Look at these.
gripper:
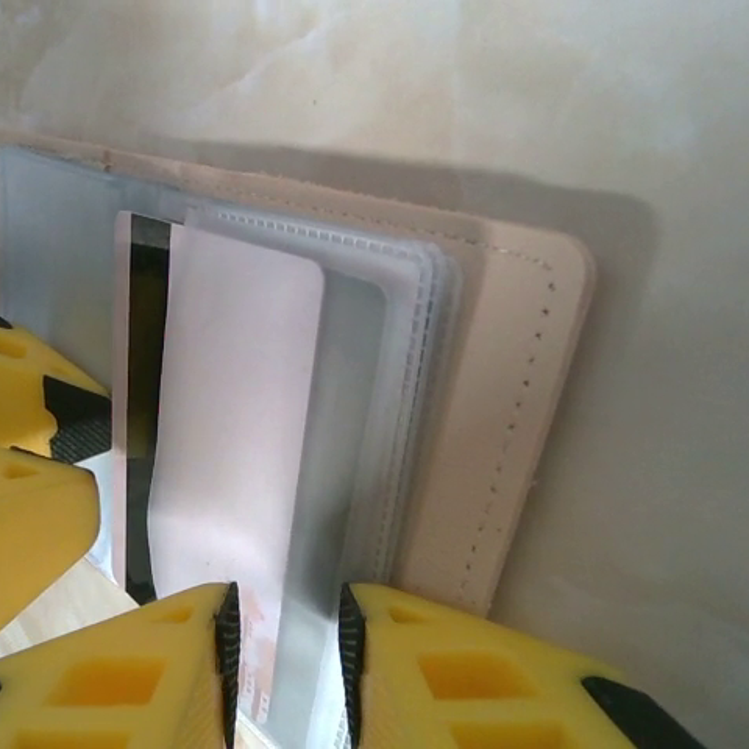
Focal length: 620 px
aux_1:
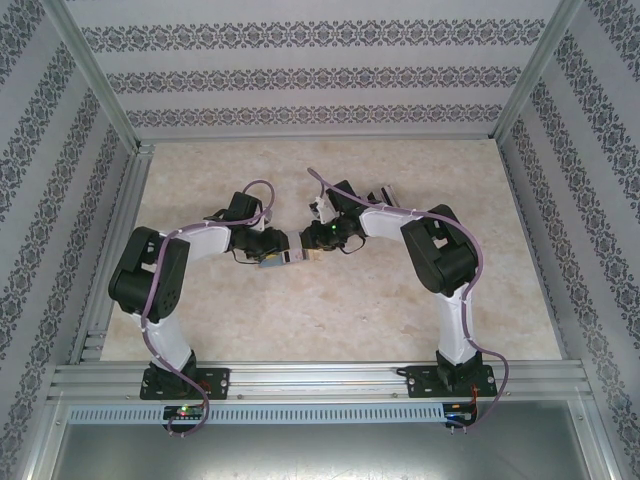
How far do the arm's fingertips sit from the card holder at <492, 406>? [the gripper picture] 0.043 meters.
